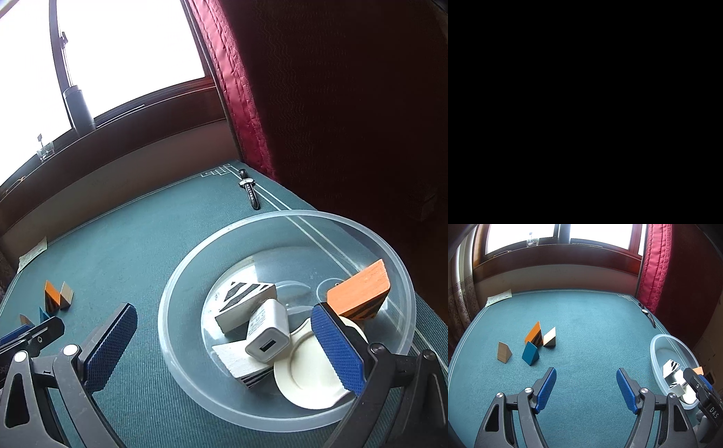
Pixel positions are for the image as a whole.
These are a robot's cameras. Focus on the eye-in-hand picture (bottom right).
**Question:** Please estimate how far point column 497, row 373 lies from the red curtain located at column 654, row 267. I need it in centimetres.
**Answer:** 66.8 cm

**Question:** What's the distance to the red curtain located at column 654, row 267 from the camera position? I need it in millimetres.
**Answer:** 327 mm

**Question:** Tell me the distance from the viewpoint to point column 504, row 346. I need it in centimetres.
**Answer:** 16.5 cm

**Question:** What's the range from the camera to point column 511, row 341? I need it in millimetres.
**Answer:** 206 mm

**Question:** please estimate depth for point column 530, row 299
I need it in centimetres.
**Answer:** 35.4 cm

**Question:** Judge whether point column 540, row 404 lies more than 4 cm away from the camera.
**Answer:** yes

